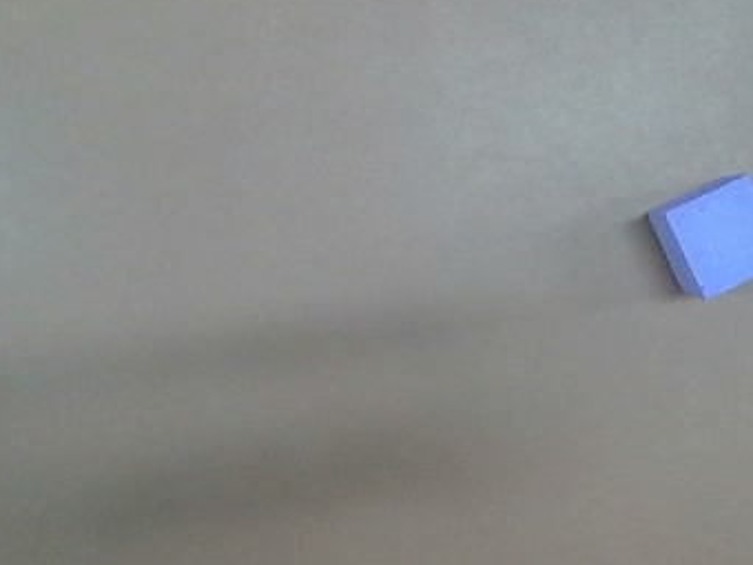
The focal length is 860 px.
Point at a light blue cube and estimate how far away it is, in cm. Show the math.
Pixel: (716, 231)
Opposite edges: (698, 191), (740, 283)
Size in pixels = √((740 − 698)² + (283 − 191)²) = 101 px
Physical size ≈ 6.4 cm
Depth = focal length × physical size / size in pixels = 860 × 6.4 / 101 = 54.5 cm
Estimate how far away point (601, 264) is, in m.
0.60
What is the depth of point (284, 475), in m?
0.62
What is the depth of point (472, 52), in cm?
57.4
